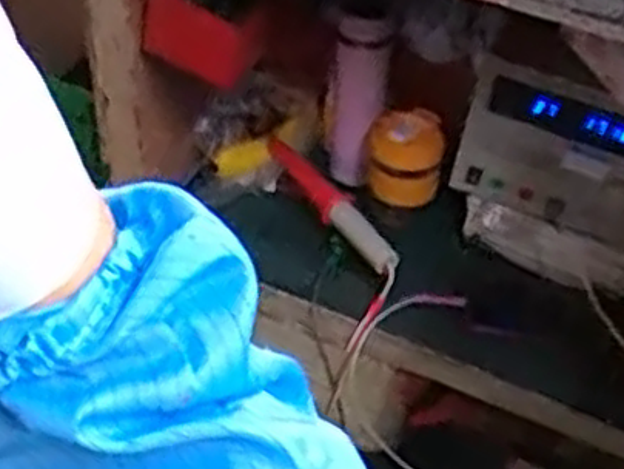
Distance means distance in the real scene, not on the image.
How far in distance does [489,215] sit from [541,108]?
148 millimetres

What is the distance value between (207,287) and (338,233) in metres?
0.852

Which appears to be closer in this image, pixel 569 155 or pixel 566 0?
pixel 566 0

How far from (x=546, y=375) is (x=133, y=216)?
2.765 ft

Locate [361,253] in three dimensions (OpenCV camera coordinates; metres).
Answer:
(0.055, 0.023, 1.110)

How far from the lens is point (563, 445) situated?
1.222 metres

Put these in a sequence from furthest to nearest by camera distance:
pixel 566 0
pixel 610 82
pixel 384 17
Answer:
pixel 384 17 → pixel 610 82 → pixel 566 0

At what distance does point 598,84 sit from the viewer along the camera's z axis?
1.032 meters

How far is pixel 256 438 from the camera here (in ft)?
0.844

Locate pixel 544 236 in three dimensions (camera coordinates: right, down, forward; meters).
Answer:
(0.266, 0.004, 1.149)

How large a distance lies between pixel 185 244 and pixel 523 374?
0.860 m

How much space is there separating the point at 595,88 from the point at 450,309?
0.902 ft

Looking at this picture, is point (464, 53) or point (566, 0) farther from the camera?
point (464, 53)

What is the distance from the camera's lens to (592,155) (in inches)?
42.70

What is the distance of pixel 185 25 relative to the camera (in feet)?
3.443

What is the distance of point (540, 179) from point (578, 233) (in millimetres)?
77

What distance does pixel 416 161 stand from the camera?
1.168 metres

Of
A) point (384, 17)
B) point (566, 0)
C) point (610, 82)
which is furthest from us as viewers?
point (384, 17)

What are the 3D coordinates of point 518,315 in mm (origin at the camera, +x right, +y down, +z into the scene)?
(234, 93, 1130)

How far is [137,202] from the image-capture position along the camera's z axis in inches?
11.32

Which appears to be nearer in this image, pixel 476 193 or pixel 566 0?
pixel 566 0

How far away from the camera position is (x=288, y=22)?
3.804 feet

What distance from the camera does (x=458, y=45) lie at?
1206 mm
